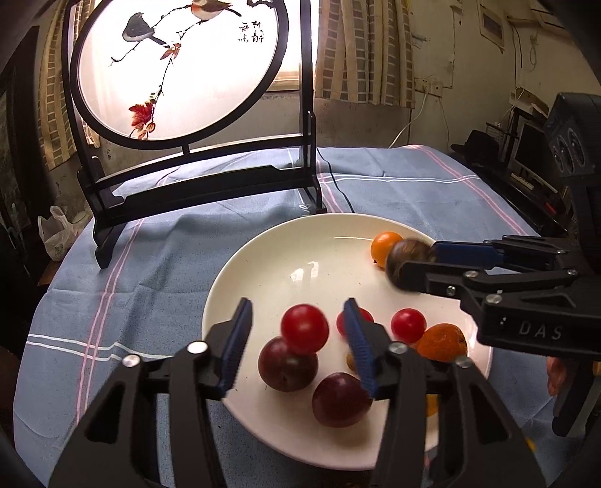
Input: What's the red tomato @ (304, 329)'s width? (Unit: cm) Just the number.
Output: 2.6
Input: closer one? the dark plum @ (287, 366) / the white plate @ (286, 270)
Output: dark plum
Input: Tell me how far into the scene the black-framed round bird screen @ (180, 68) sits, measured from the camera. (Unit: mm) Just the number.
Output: 194
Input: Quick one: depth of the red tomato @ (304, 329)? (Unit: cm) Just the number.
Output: 12.1
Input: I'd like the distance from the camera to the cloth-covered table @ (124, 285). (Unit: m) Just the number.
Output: 0.228
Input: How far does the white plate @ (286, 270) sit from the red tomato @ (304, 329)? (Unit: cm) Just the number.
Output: 12.1
